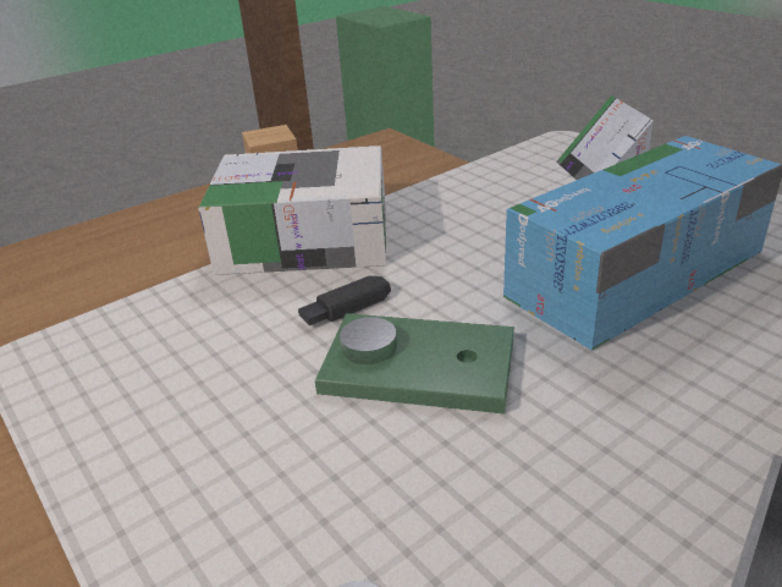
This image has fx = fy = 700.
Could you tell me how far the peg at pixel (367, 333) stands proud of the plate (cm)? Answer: ~0.8 cm.
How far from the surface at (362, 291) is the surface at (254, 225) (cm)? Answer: ~7.6 cm.
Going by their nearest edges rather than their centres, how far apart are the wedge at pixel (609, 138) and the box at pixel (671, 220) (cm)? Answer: ~4.8 cm.
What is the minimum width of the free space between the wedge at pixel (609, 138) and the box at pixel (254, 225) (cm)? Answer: ~13.7 cm.
